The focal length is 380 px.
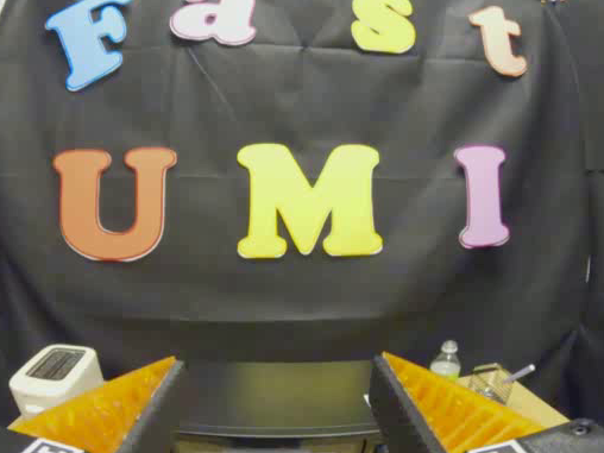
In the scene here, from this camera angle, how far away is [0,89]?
698 mm

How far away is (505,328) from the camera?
96.3cm

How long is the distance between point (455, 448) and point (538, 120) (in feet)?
3.944

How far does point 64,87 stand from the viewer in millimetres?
781

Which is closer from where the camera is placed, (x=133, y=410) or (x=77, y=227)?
(x=133, y=410)

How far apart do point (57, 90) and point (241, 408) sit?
931 mm

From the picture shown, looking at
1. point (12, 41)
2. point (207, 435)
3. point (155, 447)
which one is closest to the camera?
point (155, 447)

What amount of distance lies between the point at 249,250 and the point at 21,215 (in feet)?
1.889

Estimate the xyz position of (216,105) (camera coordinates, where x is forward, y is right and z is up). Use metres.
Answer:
(0.853, -0.201, 0.330)

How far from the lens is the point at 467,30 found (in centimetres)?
95.4

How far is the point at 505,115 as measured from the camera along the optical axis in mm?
947

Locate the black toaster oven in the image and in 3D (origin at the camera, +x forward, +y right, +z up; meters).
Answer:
[276, 442], at (0.400, -0.028, -0.308)

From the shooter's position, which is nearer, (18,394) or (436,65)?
(18,394)

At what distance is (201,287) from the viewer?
2.776 feet

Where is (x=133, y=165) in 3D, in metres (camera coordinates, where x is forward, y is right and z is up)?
(0.820, -0.391, 0.160)

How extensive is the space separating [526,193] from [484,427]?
1.084m

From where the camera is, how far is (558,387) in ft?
3.239

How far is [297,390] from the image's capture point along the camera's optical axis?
1.731ft
